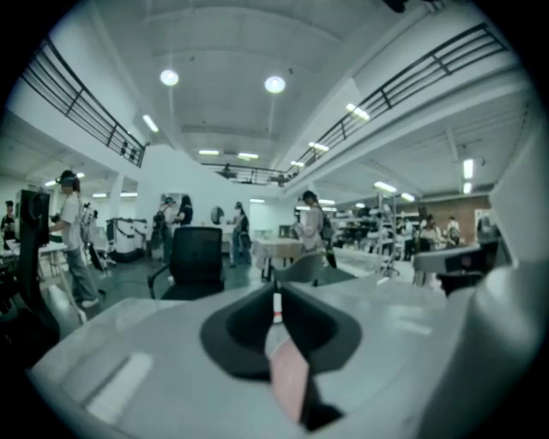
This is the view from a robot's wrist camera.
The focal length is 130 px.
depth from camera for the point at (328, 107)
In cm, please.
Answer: 337.2 cm.
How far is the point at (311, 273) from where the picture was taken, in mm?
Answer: 1004 mm.
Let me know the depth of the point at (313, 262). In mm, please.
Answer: 991 mm.
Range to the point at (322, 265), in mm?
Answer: 1095 mm.
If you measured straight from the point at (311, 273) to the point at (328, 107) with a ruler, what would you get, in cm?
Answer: 509.1 cm.
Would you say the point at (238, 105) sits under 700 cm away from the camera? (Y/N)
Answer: Y.
